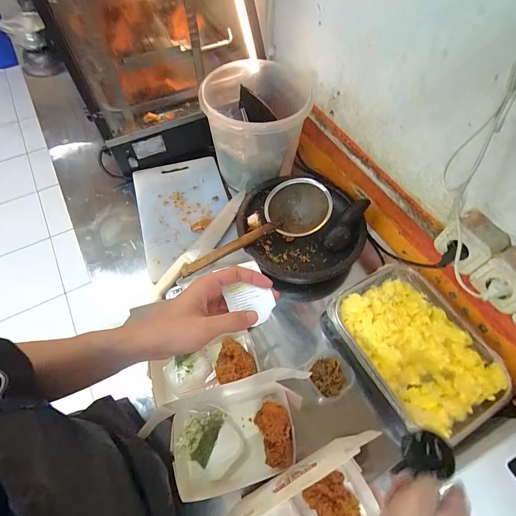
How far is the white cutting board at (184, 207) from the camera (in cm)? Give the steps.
Edge pixels: (134, 173), (156, 283)
Actual span ~ 28.5 cm
Span in the image = sqrt((156 - 134)**2 + (283 - 173)**2) = 112 px
Focal length ~ 300 px
Depth = focal length * actual span / span in the image = 300 * 28.5 / 112 = 76.3 cm
